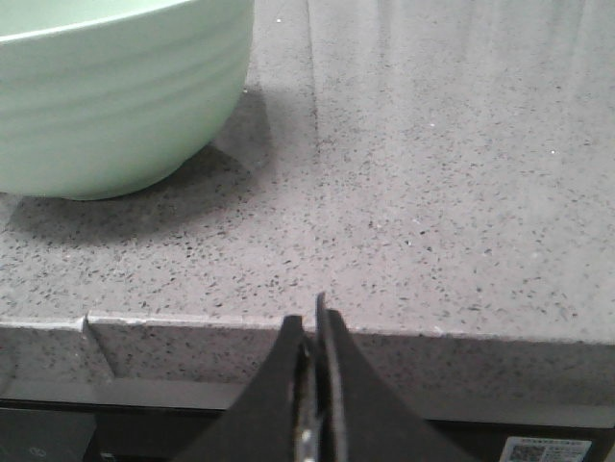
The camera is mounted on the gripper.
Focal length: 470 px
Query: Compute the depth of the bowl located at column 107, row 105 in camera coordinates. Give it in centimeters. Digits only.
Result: 18.2
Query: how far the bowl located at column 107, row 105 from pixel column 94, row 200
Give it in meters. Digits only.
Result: 0.087
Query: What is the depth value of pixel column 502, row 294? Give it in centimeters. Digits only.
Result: 18.0
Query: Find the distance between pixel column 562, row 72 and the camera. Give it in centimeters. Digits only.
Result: 34.6
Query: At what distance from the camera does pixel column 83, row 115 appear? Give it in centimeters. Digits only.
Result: 18.1
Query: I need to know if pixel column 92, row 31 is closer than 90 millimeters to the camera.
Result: No
